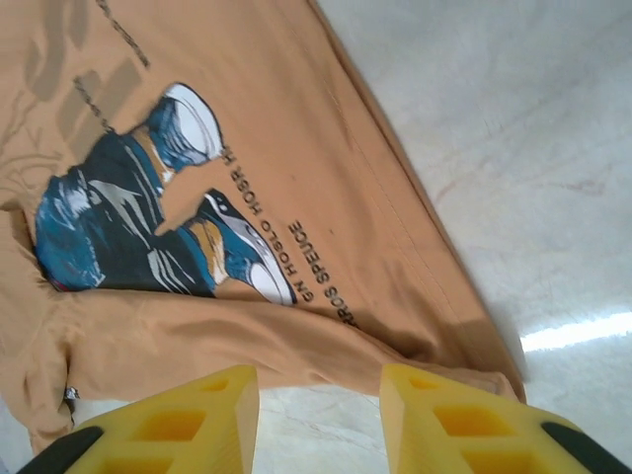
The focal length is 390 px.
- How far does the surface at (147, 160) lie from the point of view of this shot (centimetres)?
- 24.6 centimetres
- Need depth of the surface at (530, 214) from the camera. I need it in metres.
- 0.151 metres
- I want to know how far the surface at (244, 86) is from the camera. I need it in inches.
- 7.8 inches
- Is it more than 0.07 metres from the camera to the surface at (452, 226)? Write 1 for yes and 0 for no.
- 1
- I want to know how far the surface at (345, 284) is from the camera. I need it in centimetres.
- 20.1 centimetres
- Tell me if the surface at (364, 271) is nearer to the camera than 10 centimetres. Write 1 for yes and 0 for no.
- 0
